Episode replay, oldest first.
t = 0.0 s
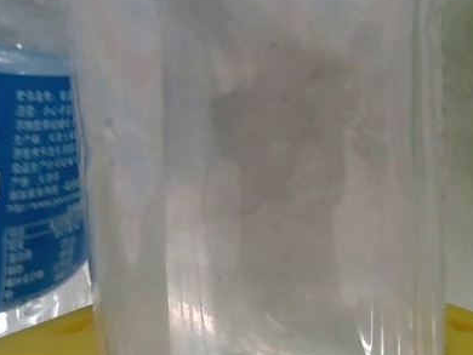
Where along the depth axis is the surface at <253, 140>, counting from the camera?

It's about 5.0 inches away.

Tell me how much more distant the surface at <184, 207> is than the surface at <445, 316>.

by 2.0 inches

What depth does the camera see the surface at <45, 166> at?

3.7 inches.

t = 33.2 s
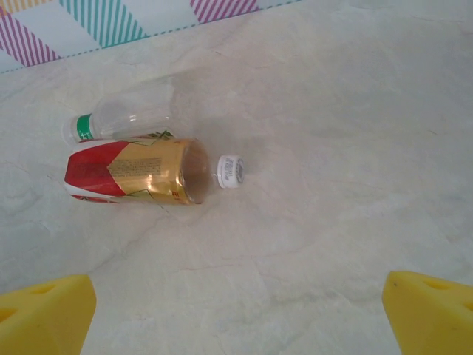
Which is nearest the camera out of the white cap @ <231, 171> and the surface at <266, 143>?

The white cap @ <231, 171>, I think.

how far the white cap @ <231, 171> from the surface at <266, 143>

Roughly 2.7 inches in a straight line.

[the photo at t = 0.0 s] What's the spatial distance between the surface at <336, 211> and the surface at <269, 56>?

About 1.8 inches.

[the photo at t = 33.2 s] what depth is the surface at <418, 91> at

Roughly 10.7 inches from the viewpoint.

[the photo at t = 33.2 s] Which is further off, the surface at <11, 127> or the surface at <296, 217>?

The more distant is the surface at <11, 127>.

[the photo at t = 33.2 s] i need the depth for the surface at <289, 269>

Depth: 10.2 inches.

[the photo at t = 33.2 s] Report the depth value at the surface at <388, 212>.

Estimated at 9.7 inches.

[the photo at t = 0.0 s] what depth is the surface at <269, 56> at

4.7 inches or so.

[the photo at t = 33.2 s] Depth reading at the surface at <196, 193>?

Roughly 10.7 inches.

